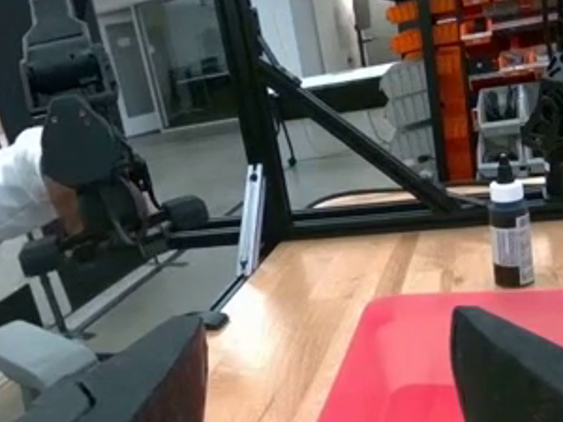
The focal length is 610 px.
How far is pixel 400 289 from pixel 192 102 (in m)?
3.49

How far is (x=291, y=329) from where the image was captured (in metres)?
0.55

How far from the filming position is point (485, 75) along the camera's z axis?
2.03m

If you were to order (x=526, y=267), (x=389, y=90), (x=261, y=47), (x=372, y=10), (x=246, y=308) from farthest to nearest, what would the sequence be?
1. (x=372, y=10)
2. (x=389, y=90)
3. (x=261, y=47)
4. (x=246, y=308)
5. (x=526, y=267)

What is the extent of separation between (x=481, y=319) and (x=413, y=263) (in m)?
0.55

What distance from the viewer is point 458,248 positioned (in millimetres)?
648

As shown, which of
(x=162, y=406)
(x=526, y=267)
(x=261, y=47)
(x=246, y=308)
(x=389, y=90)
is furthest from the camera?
(x=389, y=90)

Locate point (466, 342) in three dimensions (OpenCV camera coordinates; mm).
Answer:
(30, 21, 98)

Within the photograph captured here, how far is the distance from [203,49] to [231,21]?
3.30m

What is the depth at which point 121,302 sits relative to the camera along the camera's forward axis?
2.31m

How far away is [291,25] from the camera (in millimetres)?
3709

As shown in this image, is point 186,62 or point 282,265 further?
point 186,62

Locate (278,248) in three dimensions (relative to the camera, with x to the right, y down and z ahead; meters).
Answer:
(-0.004, 0.047, 0.756)

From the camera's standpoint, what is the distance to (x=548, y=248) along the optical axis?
612 mm

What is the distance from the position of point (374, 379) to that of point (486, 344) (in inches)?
13.17

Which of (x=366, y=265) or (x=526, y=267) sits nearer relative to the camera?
(x=526, y=267)

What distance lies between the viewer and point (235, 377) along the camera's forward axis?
490mm

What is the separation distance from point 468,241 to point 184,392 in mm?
617

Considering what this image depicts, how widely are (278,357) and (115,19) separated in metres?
3.77

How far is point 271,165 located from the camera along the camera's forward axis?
0.72m

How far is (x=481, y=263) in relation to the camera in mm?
601

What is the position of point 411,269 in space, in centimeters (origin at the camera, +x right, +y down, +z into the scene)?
(13.2, 6.0, 61.8)

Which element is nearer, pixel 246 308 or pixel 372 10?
pixel 246 308
